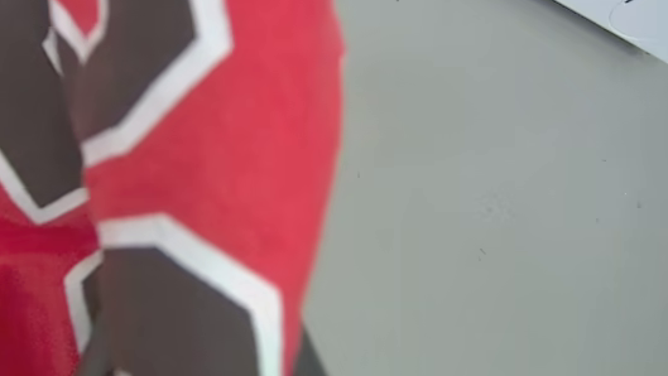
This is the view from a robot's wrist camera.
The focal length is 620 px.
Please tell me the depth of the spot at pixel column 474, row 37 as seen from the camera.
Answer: 828mm.
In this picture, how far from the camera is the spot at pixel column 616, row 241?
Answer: 790mm.
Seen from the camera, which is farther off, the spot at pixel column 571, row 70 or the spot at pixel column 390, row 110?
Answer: The spot at pixel column 571, row 70.
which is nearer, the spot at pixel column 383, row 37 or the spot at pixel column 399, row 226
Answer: The spot at pixel column 399, row 226.
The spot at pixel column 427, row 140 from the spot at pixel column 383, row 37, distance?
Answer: 144mm.
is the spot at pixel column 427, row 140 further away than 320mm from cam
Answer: Yep.
